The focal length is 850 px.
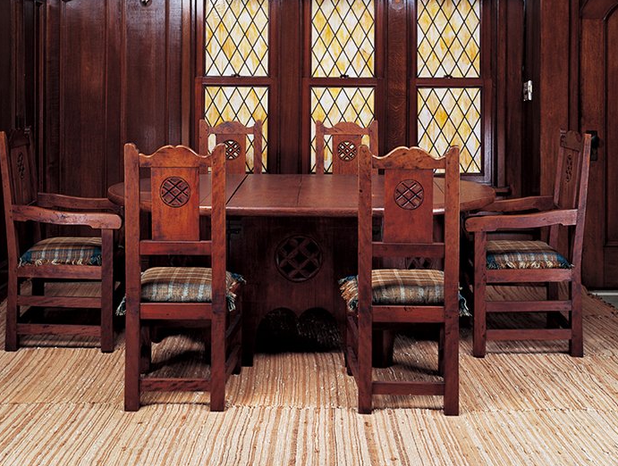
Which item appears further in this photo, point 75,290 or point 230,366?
point 75,290

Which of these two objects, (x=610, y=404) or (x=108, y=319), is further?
(x=108, y=319)

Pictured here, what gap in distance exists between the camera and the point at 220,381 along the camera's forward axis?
3.11 metres

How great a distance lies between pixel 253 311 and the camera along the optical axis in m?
3.74

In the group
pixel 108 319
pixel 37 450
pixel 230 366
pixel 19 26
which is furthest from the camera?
pixel 19 26

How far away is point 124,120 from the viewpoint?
18.3 ft

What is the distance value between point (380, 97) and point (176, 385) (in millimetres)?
3043

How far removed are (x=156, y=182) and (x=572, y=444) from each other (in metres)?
1.68

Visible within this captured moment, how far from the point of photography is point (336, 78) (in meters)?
5.58

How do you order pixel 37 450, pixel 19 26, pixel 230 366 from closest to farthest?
pixel 37 450 → pixel 230 366 → pixel 19 26

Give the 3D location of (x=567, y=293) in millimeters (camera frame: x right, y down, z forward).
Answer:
(1556, 363, 5130)

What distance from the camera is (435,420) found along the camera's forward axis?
305 cm

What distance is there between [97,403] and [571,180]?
2.37 m

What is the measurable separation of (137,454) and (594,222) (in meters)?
3.58

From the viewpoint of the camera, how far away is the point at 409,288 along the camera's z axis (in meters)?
3.12

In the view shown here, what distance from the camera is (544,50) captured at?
5.18 m

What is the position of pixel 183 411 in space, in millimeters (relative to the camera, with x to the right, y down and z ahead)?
(-457, 654, 3113)

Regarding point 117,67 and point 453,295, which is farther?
point 117,67

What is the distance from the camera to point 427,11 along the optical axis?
5571mm

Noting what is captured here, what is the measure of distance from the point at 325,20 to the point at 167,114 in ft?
3.96

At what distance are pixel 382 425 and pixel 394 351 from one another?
3.16ft

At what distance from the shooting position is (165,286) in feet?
10.3

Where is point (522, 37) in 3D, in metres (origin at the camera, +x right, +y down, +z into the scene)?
(1.40, -1.28, 5.54)
